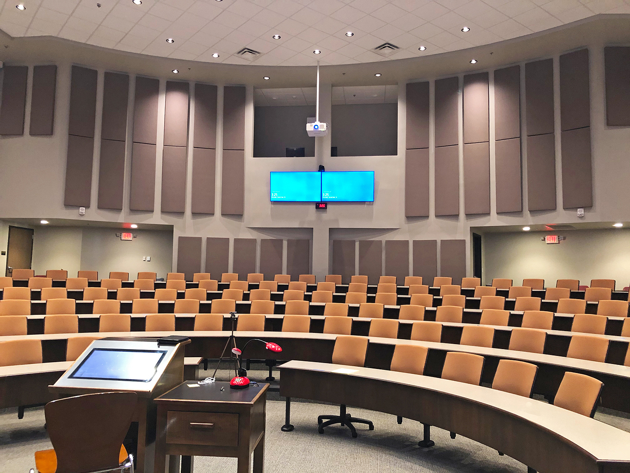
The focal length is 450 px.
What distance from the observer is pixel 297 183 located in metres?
12.8

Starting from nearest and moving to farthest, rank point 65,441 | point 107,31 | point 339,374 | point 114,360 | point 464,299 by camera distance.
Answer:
point 65,441 → point 114,360 → point 339,374 → point 464,299 → point 107,31

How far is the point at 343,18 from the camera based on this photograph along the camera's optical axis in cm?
961

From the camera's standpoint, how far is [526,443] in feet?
9.98

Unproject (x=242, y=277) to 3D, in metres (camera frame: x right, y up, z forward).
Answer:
(-2.09, -1.19, 12.98)

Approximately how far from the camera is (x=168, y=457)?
2668 millimetres

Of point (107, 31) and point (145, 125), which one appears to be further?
point (145, 125)

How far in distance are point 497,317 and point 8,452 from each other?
616cm

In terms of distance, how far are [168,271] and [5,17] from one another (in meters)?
7.60

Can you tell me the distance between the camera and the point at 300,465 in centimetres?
370

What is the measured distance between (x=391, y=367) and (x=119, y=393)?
3116 millimetres

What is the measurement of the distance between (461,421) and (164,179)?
437 inches

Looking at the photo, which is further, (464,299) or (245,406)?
(464,299)

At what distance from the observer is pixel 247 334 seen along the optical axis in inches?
230

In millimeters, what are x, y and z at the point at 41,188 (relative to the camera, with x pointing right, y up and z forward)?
(-7073, 1252, 11602)

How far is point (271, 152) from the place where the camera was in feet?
47.9

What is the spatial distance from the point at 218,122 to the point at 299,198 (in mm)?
3354

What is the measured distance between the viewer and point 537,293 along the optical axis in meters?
9.64

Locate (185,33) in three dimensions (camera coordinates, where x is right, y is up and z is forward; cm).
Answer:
(-299, 470, 1038)

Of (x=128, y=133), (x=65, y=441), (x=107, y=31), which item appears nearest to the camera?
(x=65, y=441)

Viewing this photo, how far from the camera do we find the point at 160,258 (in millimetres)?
13969

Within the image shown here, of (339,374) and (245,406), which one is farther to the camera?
(339,374)

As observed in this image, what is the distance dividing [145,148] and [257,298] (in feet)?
20.9
